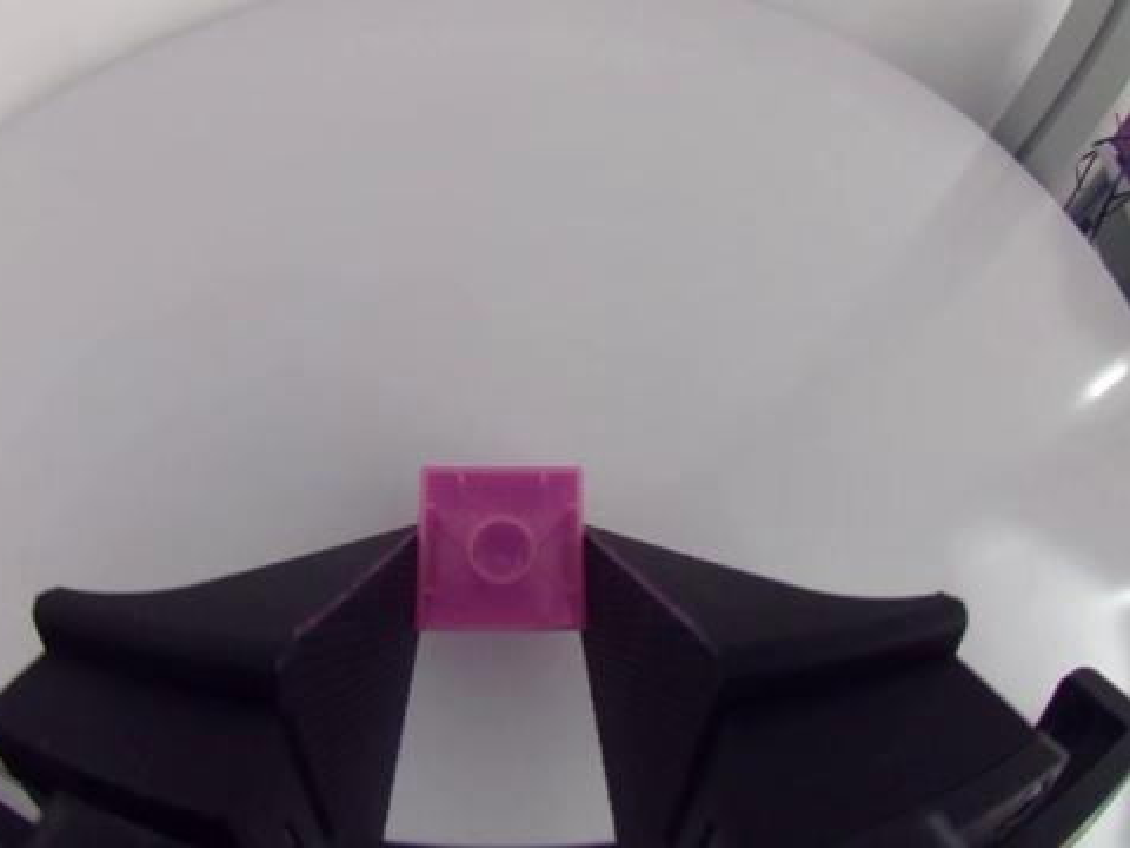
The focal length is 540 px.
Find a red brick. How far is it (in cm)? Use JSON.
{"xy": [504, 531], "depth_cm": 9.6}
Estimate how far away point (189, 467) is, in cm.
12.6
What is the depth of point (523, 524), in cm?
9.6
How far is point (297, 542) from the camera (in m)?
0.12
